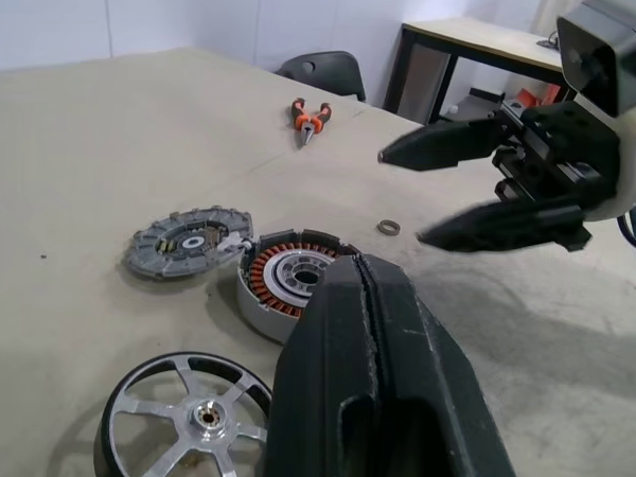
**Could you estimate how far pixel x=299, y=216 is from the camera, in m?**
0.344 m

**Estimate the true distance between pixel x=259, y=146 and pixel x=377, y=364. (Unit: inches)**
16.0 in

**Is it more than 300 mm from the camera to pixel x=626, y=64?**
no

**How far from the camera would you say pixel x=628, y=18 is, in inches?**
6.6 in

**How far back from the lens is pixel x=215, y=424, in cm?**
17.1 cm

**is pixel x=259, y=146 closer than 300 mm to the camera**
no

